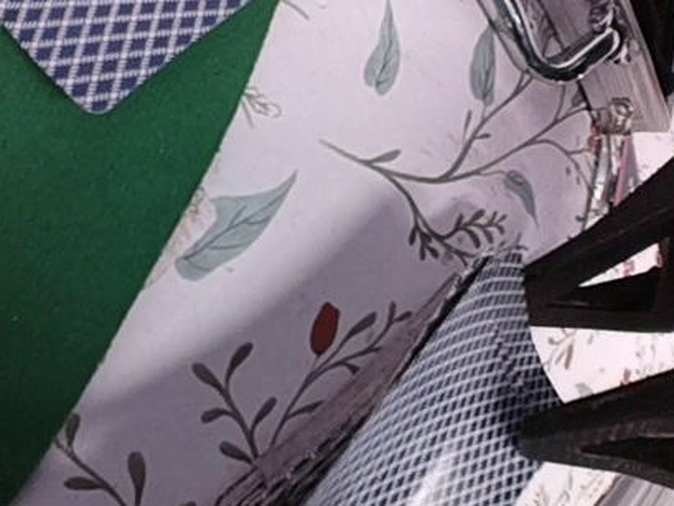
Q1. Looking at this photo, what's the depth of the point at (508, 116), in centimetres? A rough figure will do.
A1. About 17 cm from the camera.

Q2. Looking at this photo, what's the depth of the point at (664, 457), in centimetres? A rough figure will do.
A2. About 13 cm from the camera.

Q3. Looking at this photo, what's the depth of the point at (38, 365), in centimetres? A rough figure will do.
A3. About 8 cm from the camera.

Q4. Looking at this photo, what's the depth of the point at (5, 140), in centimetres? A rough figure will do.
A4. About 7 cm from the camera.

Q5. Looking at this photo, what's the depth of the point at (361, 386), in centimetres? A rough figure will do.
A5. About 13 cm from the camera.

